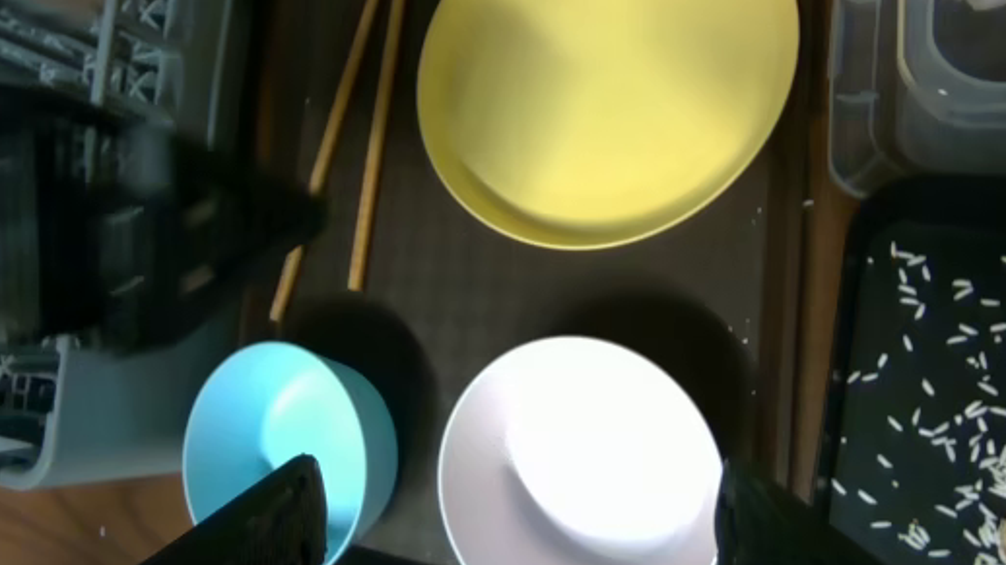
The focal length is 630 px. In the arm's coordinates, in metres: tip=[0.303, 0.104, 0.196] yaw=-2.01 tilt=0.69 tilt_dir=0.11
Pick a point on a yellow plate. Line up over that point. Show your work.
Yellow plate: pixel (610, 47)
Where the gripper would land: (689, 426)
Gap right in the image ≈ -0.034 m
Gap up in the image ≈ 0.183 m
Image right, in the arm's axes = (cos(yaw), sin(yaw)) = (cos(-2.01), sin(-2.01)) = (-0.425, -0.905)
Image up, in the arm's axes = (-sin(yaw), cos(yaw)) = (0.905, -0.425)
Move = gap right × image right + gap up × image up = -0.034 × (-0.425, -0.905) + 0.183 × (0.905, -0.425) = (0.180, -0.047) m
New position = tip + move = (0.303, 0.104) + (0.180, -0.047) = (0.483, 0.057) m
Distance to move = √(0.180² + (-0.047)²) = 0.186 m
Lined up already (within 0.02 m)? 0.186 ≥ 0.02, so no
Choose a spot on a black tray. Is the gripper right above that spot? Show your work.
Black tray: pixel (966, 222)
Where the gripper would land: (689, 426)
Gap right in the image ≈ 0.106 m
Gap up in the image ≈ 0.082 m
Image right, in the arm's axes = (cos(yaw), sin(yaw)) = (cos(-2.01), sin(-2.01)) = (-0.425, -0.905)
Image up, in the arm's axes = (-sin(yaw), cos(yaw)) = (0.905, -0.425)
Move = gap right × image right + gap up × image up = 0.106 × (-0.425, -0.905) + 0.082 × (0.905, -0.425) = (0.029, -0.131) m
New position = tip + move = (0.303, 0.104) + (0.029, -0.131) = (0.332, -0.027) m
Distance to move = √(0.029² + (-0.131)²) = 0.134 m
Lined up (within 0.02 m)? 0.134 ≥ 0.02, so no
